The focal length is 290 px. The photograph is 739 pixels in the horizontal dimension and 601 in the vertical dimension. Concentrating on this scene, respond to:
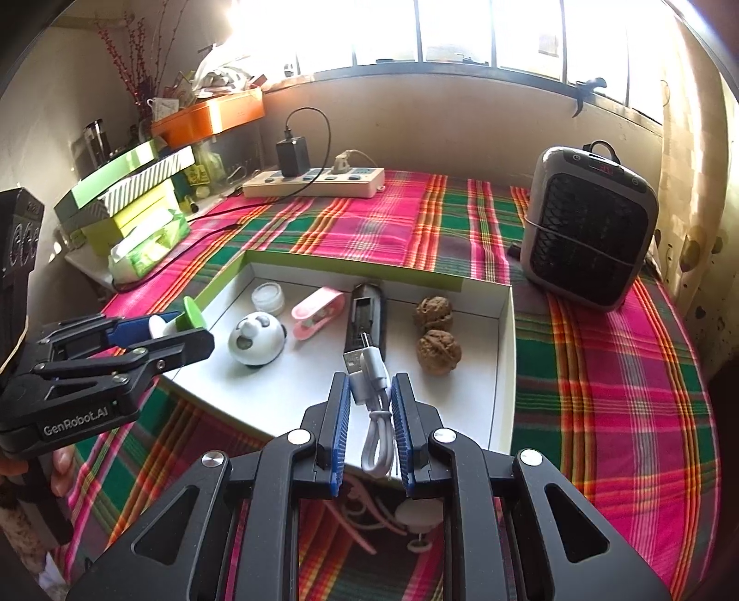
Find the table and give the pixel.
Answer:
(624, 393)

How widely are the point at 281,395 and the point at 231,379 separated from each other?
0.147 feet

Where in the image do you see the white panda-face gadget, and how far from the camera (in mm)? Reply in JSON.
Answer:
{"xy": [257, 340], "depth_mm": 194}

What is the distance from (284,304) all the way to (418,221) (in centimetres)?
19.7

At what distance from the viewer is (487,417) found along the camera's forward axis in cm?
15.6

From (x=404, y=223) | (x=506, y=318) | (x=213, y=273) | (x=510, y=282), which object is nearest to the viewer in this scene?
(x=506, y=318)

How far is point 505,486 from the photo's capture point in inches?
2.44

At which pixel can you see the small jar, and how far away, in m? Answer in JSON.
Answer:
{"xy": [268, 297], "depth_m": 0.226}

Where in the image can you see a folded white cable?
(372,393)

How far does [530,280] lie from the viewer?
24.1 cm

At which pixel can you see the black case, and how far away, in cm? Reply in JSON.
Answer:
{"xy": [367, 315], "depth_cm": 19.8}

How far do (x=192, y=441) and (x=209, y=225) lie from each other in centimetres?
36.0

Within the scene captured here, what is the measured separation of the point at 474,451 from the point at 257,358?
0.538 ft

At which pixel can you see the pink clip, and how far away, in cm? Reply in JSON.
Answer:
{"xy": [319, 312], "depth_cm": 21.2}

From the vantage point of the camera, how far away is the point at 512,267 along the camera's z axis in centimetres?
25.7

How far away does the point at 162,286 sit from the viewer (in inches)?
11.62

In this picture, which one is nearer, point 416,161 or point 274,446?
point 274,446

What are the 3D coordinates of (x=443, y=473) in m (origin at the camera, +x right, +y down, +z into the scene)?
(0.021, 0.045, 0.068)

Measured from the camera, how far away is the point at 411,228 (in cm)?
32.5

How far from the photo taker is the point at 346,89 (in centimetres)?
45.7

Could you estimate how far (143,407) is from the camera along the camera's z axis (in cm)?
17.6

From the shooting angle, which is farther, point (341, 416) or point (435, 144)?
point (435, 144)

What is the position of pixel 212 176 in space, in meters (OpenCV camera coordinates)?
(-0.334, -0.289, 0.502)
